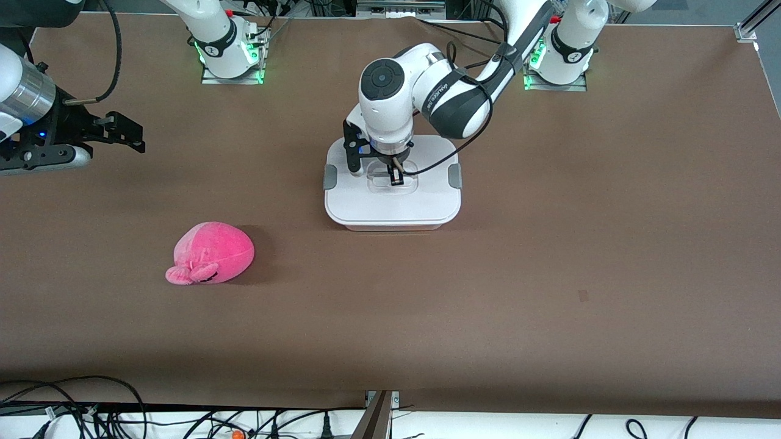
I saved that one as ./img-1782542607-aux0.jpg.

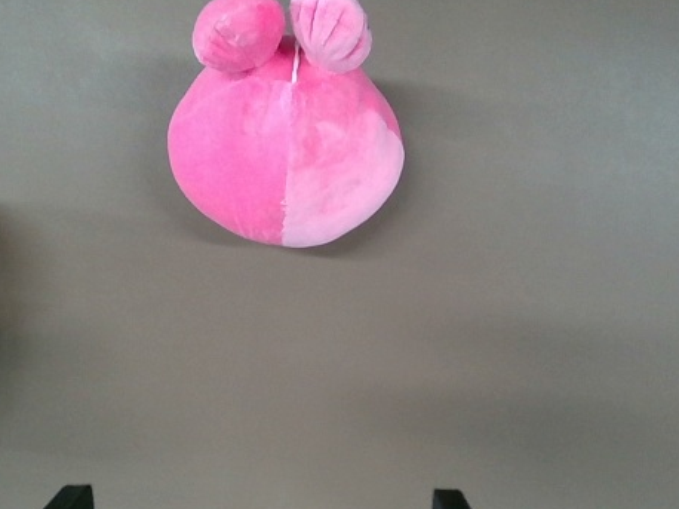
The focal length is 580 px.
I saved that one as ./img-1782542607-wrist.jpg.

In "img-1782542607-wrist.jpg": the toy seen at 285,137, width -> 7 inches
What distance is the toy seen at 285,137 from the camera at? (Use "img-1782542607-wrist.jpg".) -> 15 inches
